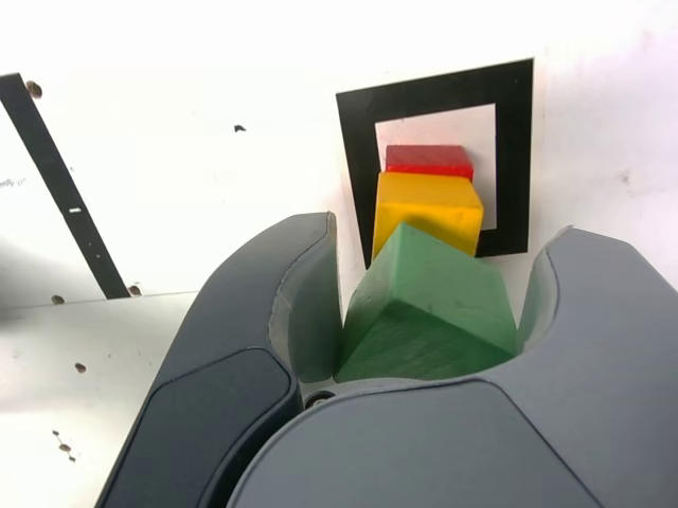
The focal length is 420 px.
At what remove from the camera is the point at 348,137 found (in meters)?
0.225

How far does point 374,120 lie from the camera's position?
0.719ft

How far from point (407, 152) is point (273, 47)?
8.6 cm

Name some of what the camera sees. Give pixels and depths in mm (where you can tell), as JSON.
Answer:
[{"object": "yellow cube", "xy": [429, 212], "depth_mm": 158}, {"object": "red cube", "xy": [429, 159], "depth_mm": 198}, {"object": "narrow black strip", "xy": [63, 191], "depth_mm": 259}, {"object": "green cube", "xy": [433, 309]}]

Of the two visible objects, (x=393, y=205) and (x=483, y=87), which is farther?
(x=483, y=87)

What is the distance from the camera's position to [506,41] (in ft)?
0.642

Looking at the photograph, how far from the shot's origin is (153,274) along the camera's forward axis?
0.282 m

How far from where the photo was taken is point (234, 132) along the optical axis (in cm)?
23.0

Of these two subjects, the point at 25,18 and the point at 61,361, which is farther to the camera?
the point at 61,361

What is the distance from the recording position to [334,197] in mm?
242

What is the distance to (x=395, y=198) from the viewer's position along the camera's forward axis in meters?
0.163

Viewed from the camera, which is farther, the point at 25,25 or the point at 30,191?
the point at 30,191

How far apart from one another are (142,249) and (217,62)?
0.431 feet

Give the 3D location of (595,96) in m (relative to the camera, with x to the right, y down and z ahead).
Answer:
(0.129, -0.078, 0.203)

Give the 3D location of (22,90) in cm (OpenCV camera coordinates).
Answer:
(-17.7, -9.3, 23.1)

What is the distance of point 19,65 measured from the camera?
0.738ft

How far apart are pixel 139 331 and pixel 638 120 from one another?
1.118 feet

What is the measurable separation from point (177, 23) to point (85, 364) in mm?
271
